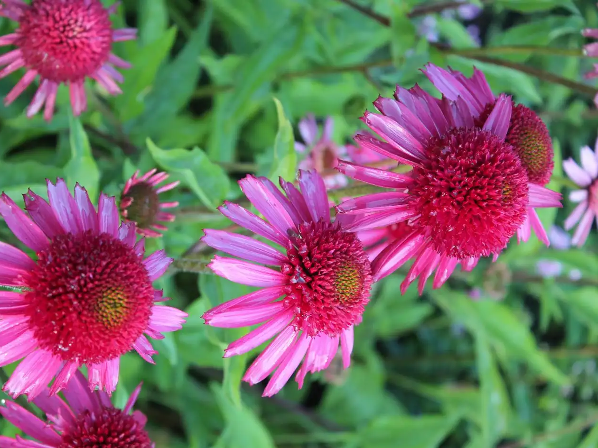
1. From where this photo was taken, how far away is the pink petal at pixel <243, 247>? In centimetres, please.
27.6 cm from the camera.
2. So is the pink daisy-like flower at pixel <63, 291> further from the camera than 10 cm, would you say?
yes
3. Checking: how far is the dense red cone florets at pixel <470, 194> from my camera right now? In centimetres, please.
I'd say 27.5 cm.
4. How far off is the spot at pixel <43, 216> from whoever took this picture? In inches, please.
About 10.5 in from the camera.
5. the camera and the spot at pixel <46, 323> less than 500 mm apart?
yes
